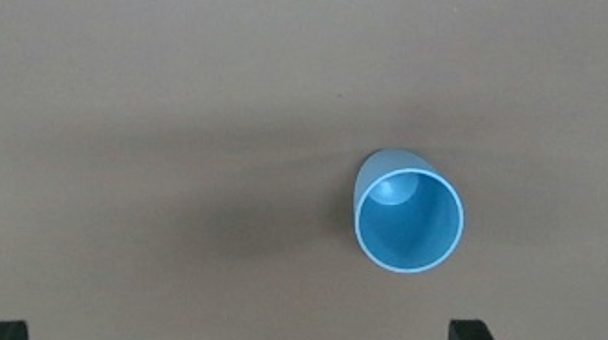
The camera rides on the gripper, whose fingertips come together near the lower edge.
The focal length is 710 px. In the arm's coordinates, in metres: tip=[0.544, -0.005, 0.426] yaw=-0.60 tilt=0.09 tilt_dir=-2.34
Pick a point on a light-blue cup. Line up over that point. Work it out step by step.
Light-blue cup: pixel (409, 211)
Going straight down, the gripper lands at: (281, 50)
Offset right in the picture ≈ 0.104 m
Offset up in the picture ≈ -0.134 m
Picture right, in the arm's axes = (cos(yaw), sin(yaw)) = (cos(-0.60), sin(-0.60)) = (0.825, -0.565)
Picture up, in the arm's axes = (-sin(yaw), cos(yaw)) = (0.565, 0.825)
Move = offset right × picture right + offset up × picture up = 0.104 × (0.825, -0.565) + (-0.134) × (0.565, 0.825) = (0.010, -0.169) m
Goal = tip + move = (0.544, -0.005) + (0.010, -0.169) = (0.554, -0.174) m
Distance to move = √(0.010² + (-0.169)²) = 0.169 m
Lined up before moving (within 0.02 m)? 0.169 ≥ 0.02, so no
